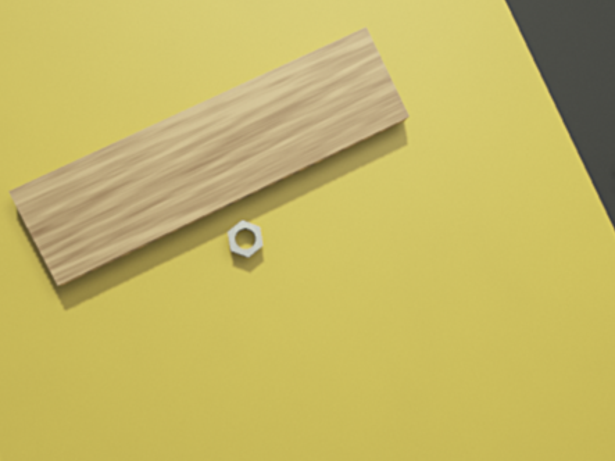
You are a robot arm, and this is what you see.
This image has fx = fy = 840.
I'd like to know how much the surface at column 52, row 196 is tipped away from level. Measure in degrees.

0°

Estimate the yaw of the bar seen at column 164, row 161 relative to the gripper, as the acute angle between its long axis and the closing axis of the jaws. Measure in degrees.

26°

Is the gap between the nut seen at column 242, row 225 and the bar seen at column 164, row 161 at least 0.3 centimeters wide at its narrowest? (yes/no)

yes

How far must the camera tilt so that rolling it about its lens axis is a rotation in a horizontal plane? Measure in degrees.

6°

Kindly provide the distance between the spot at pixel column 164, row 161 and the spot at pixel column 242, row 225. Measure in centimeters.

2.9 centimeters

